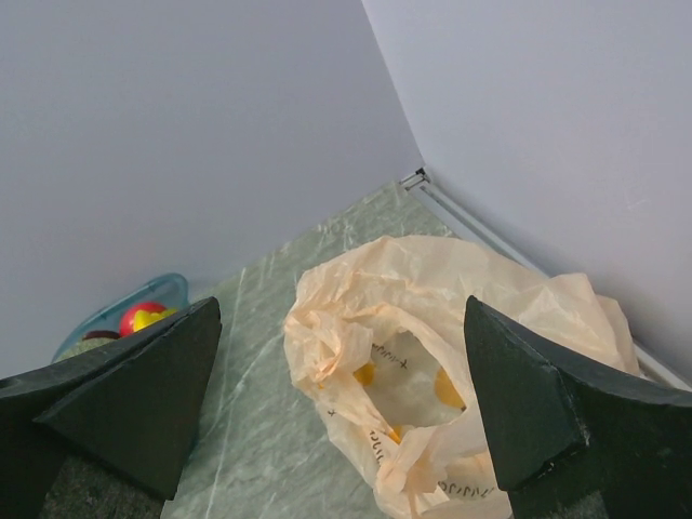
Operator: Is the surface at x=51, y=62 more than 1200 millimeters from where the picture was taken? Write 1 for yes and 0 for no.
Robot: 0
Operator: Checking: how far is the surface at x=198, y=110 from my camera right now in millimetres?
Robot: Close to 632 millimeters.
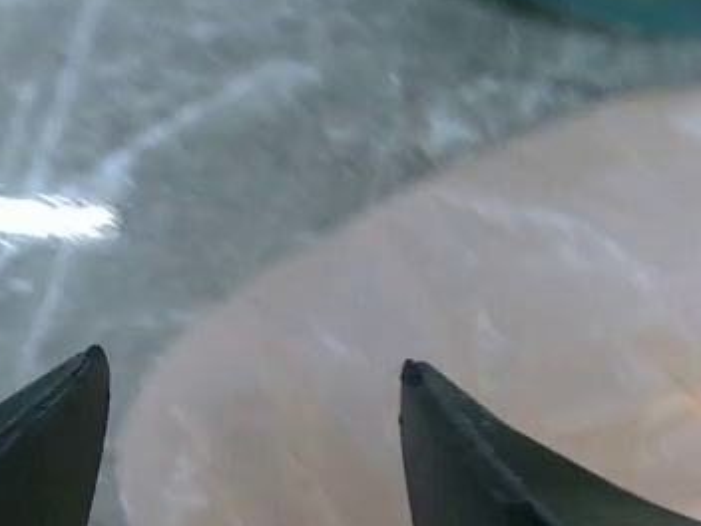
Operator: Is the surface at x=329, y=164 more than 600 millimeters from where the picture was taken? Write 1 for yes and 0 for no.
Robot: 0
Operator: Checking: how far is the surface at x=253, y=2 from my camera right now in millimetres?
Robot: Close to 315 millimeters.
